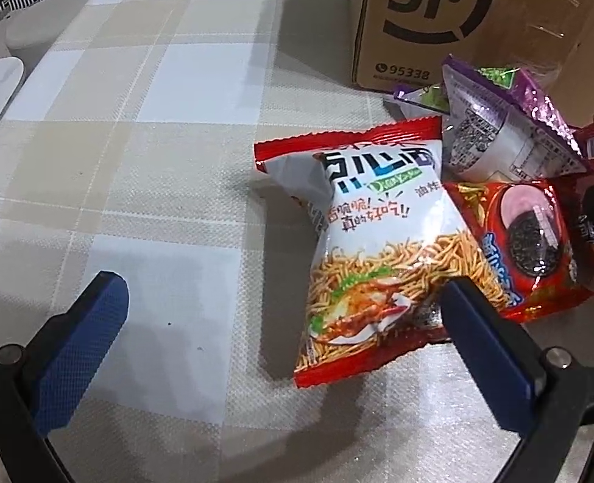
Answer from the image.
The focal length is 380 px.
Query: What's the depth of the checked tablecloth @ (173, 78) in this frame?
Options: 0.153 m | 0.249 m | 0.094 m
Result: 0.249 m
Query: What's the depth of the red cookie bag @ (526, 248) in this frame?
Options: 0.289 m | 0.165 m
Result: 0.165 m
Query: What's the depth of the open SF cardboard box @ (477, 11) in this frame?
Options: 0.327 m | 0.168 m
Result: 0.168 m
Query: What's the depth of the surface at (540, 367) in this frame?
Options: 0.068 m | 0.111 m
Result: 0.068 m
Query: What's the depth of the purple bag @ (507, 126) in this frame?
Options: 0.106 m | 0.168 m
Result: 0.168 m
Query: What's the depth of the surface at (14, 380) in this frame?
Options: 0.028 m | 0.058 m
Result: 0.058 m
